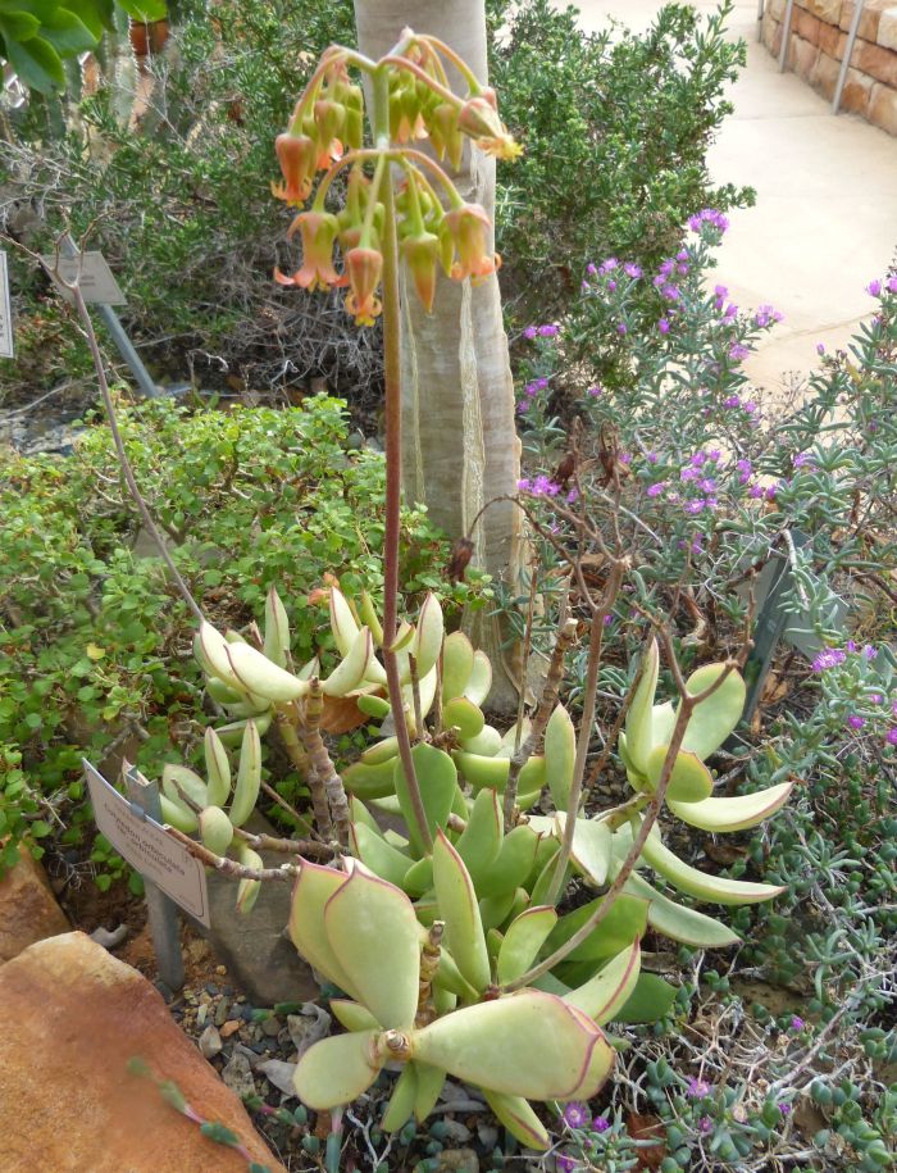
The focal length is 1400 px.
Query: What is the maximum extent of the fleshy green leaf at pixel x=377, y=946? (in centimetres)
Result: around 10.4 centimetres
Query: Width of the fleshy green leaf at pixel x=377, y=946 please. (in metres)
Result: around 0.054 metres
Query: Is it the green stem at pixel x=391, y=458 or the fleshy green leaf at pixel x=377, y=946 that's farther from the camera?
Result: the fleshy green leaf
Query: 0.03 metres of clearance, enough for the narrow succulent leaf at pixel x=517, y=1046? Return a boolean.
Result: false
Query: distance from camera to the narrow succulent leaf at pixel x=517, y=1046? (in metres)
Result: around 0.834 metres
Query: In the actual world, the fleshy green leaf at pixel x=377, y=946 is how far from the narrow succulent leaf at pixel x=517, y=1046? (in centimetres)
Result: around 10.4 centimetres
